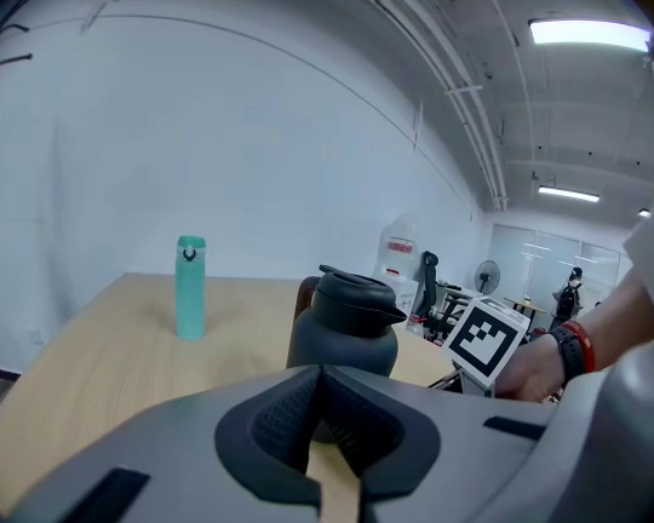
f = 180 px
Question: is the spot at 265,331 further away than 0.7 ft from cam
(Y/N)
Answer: Y.

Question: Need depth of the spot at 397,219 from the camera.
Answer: Approx. 5.0 ft.

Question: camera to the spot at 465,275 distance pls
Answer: Approx. 12.0 ft.

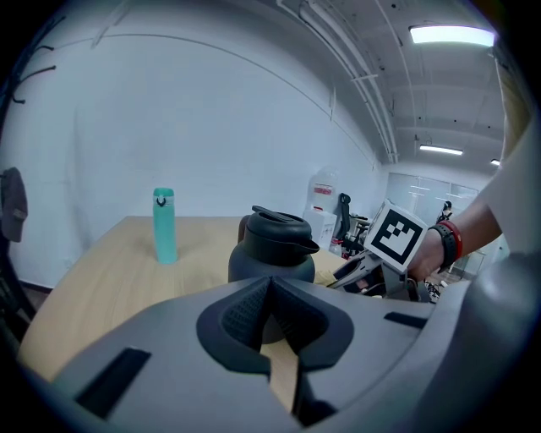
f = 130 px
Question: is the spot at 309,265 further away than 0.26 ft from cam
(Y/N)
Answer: Y.

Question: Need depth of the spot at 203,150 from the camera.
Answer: Approx. 2.6 ft.

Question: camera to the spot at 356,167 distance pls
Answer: Approx. 7.6 ft.

